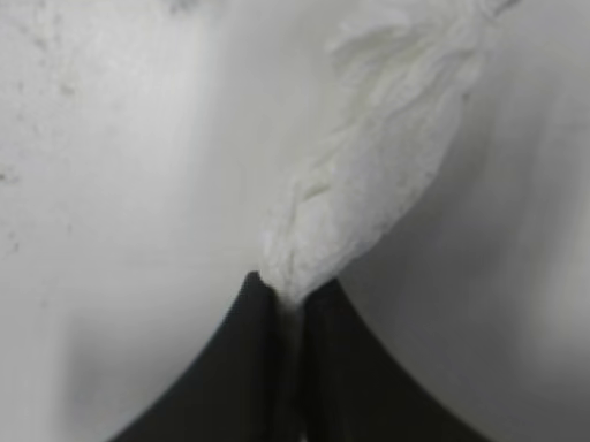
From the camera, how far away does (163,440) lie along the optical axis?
0.066 meters

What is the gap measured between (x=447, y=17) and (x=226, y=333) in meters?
0.067

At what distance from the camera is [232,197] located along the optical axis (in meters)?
0.115

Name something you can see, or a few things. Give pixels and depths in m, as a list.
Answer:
- long strung-out wad (387, 167): 0.101 m

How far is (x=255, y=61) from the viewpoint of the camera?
0.107 meters

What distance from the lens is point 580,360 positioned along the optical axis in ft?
0.422

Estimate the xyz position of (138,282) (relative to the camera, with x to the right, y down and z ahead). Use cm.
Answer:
(-3.3, 1.3, 12.1)

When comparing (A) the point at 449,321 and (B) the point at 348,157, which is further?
(A) the point at 449,321

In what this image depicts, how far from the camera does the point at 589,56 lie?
0.108 meters

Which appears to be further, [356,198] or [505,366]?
[505,366]

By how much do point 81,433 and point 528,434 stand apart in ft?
0.339

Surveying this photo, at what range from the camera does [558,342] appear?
0.127 m

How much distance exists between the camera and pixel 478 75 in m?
0.107

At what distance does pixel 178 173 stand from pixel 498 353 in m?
0.081

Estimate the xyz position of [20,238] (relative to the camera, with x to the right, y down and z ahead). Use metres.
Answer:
(-0.056, 0.004, 0.118)

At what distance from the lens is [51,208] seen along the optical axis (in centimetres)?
11.5

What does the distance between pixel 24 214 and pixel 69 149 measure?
0.056ft
